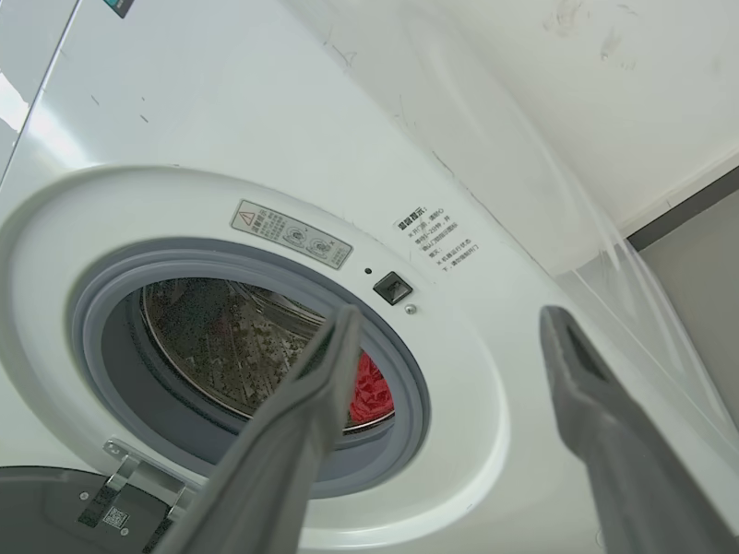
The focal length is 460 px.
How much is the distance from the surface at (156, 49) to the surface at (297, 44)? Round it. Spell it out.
Eight centimetres

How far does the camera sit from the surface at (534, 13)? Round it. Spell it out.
Sixty-nine centimetres

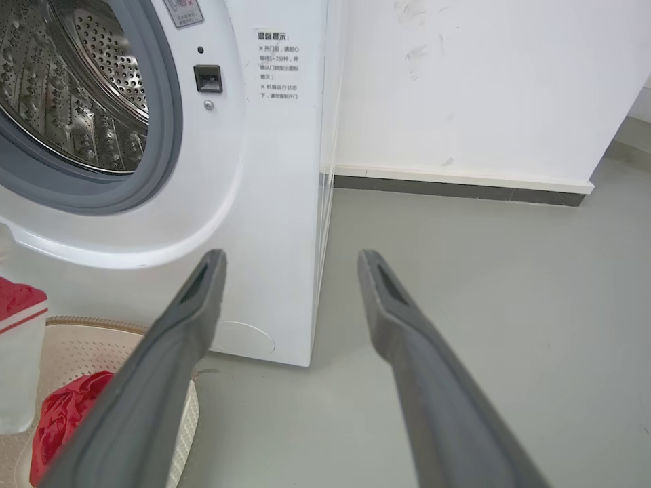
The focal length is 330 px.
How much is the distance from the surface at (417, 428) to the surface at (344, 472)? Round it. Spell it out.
Fifty centimetres

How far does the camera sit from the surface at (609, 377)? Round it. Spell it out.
Sixty-one centimetres

